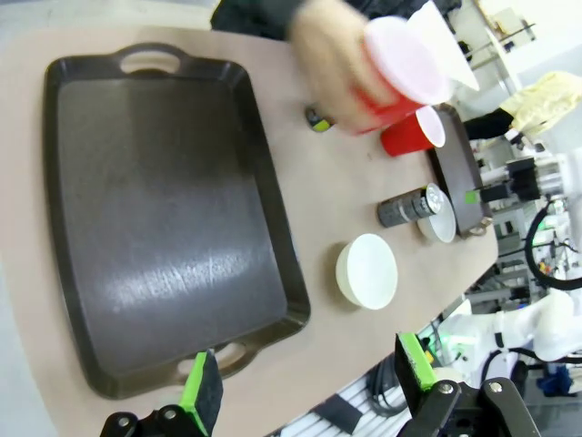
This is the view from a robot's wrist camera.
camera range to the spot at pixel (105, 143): 0.338 m
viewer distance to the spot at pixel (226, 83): 0.458 m
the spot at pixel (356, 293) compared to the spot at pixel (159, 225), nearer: the spot at pixel (159, 225)
